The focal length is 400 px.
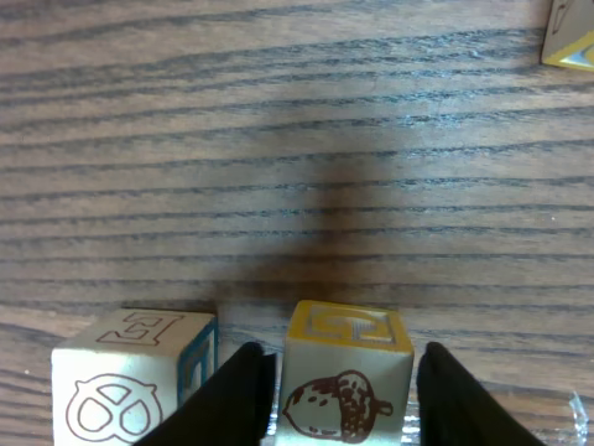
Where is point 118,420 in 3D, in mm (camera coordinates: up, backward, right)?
(-47, -98, -42)

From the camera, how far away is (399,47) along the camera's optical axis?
10.9cm

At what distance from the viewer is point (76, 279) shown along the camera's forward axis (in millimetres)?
129

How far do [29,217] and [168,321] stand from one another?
5.5 cm

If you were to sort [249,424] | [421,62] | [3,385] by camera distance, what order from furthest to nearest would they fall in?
[3,385]
[421,62]
[249,424]

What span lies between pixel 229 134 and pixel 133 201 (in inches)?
1.39

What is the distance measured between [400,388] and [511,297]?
51 mm

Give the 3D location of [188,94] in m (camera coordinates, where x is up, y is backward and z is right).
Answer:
(0.037, -0.118, -0.031)

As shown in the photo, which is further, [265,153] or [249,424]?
[265,153]

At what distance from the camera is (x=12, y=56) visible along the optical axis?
123mm

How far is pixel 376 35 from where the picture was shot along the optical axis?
0.359 ft

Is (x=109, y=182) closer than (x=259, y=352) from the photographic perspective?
No

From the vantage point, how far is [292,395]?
0.087 metres

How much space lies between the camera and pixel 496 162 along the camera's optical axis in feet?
0.358

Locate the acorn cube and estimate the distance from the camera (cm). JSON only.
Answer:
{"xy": [347, 394], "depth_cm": 8.6}

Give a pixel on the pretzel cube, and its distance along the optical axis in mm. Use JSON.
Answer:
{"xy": [121, 387], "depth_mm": 97}

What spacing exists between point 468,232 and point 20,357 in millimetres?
144

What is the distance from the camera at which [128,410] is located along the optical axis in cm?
9.8

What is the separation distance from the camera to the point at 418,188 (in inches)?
4.44
